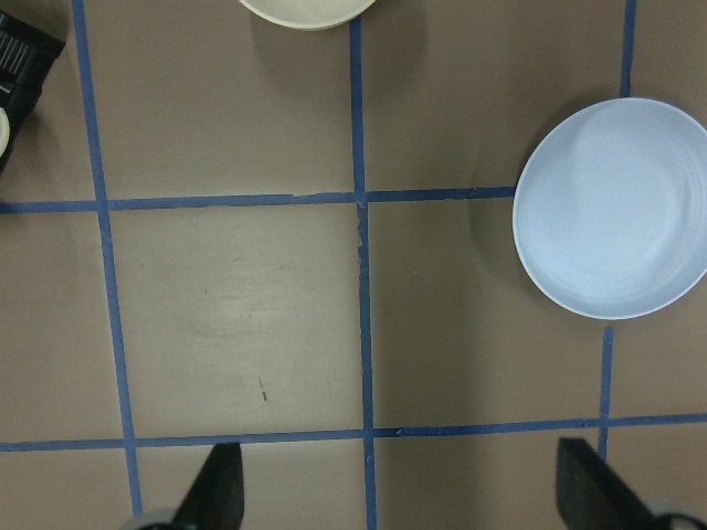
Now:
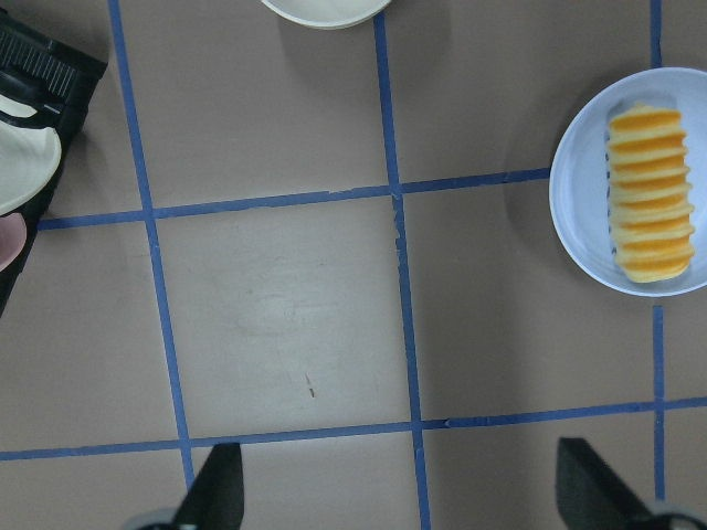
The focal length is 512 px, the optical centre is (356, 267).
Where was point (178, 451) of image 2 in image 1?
[123, 450]
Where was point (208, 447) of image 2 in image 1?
[154, 448]
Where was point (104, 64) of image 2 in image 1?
[61, 43]
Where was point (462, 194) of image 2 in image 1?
[427, 207]
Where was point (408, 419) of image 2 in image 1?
[360, 426]
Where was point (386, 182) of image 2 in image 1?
[351, 189]
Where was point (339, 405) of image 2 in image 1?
[292, 411]
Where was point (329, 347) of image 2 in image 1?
[285, 352]
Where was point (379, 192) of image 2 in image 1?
[344, 199]
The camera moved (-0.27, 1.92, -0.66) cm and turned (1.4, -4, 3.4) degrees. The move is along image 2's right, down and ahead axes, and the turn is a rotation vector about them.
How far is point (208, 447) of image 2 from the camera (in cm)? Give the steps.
Match in image 1: (154, 448)
Lens distortion: small
Corrected for the turn = (154, 448) rotated by (-1.4, 4, -3.4) degrees = (204, 468)
Parallax in y = 468 - 447 = 21 px
Pixels from centre = 468 - 267 = 201 px
Depth = (focal length * move down - pixels from centre * move ahead) / parallax = (512 * 1.92 - 201 * (-0.66)) / 21 = (983.04 - (-132.66)) / 21 = 1115.7 / 21 = 53.1 cm
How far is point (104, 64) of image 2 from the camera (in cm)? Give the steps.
Match in image 1: (61, 43)
Lens distortion: small
Corrected for the turn = (61, 43) rotated by (-1.4, 4, -3.4) degrees = (98, 82)
Parallax in y = 82 - 64 = 18 px
Pixels from centre = 82 - 267 = -185 px
Depth = (focal length * move down - pixels from centre * move ahead) / parallax = (512 * 1.92 - (-185) * (-0.66)) / 18 = (983.04 - 122.1) / 18 = 860.94 / 18 = 47.8 cm
